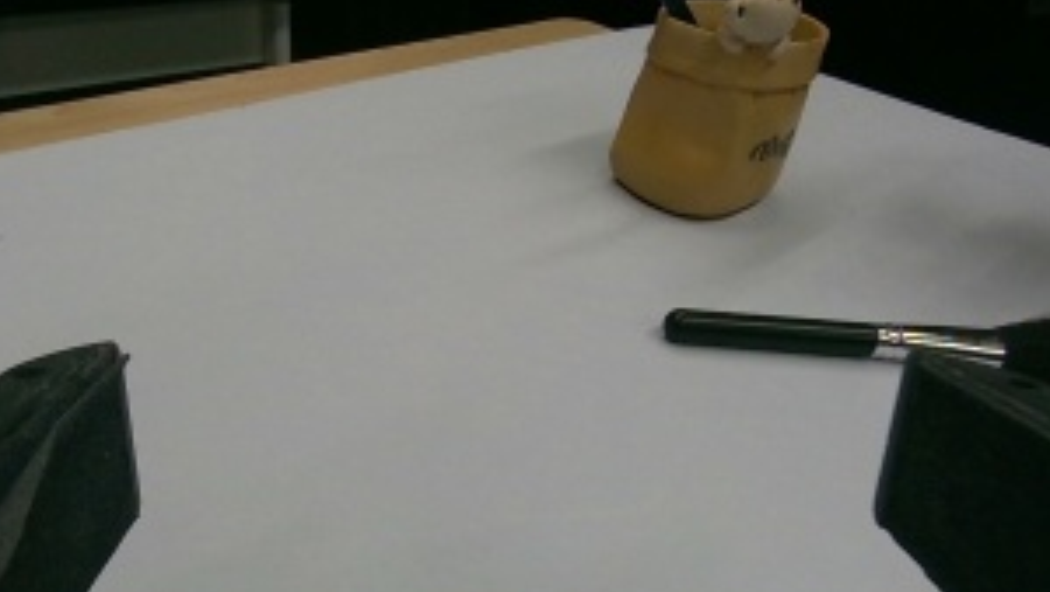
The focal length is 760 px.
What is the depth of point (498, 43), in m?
0.594
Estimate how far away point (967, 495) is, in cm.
7.7
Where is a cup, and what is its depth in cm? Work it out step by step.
Pixel: (701, 141)
Edges: (639, 78), (791, 132)
Span in the image = √((791 - 639)² + (132 - 78)²) = 161 px
Physical span ≈ 6.9 cm
Depth = focal length · physical span / span in the image = 760 · 6.9 / 161 = 32.6 cm
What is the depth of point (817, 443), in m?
0.236
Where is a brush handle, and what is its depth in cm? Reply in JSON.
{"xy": [820, 338], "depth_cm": 26.6}
